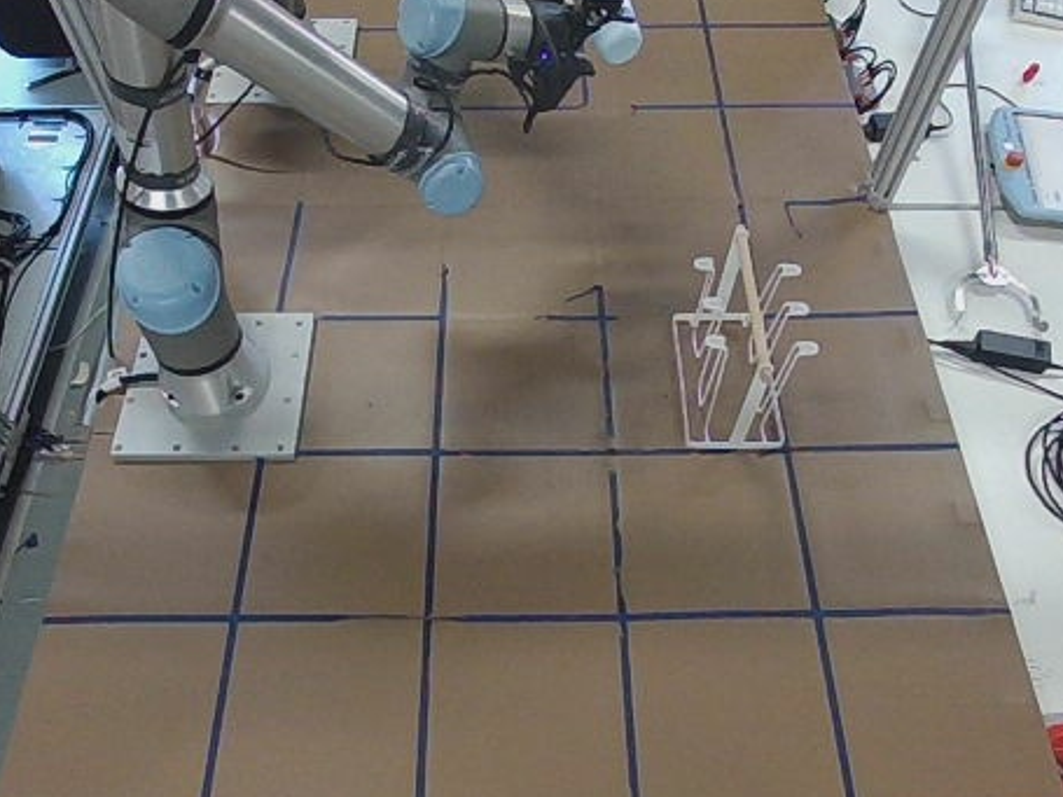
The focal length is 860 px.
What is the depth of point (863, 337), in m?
1.266
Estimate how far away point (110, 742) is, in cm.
98.9
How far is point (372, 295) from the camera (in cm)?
131.9
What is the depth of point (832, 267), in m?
1.341
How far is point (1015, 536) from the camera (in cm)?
119.4
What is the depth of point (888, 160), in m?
1.334
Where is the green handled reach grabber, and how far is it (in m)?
(991, 272), 1.412 m
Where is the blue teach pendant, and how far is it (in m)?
(1050, 169), 1.515 m
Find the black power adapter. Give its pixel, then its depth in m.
(1003, 349), 1.332 m
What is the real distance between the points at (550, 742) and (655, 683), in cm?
14.2
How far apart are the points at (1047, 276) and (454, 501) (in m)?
1.069
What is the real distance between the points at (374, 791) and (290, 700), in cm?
15.0
